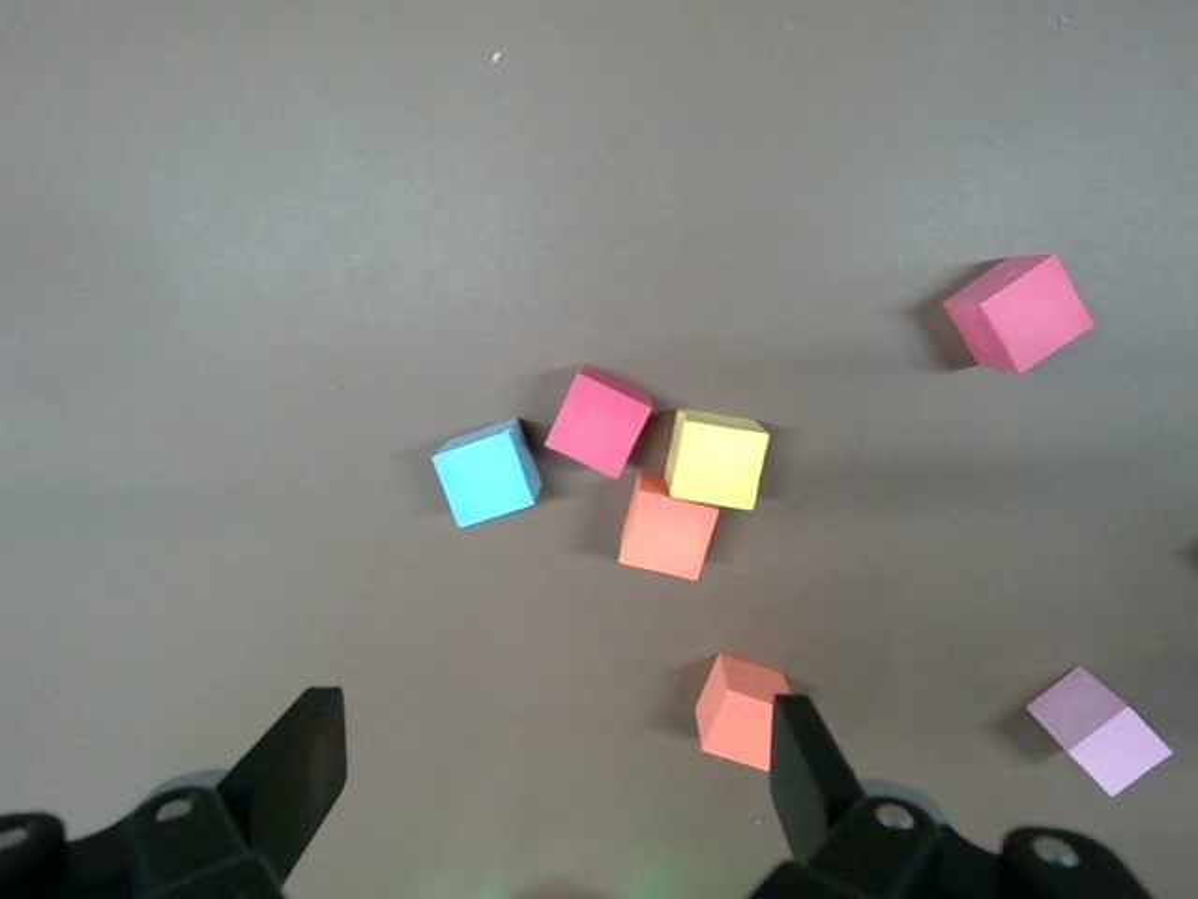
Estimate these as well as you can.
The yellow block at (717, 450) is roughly 6.9 cm across.
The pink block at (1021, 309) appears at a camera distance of 50.5 cm.
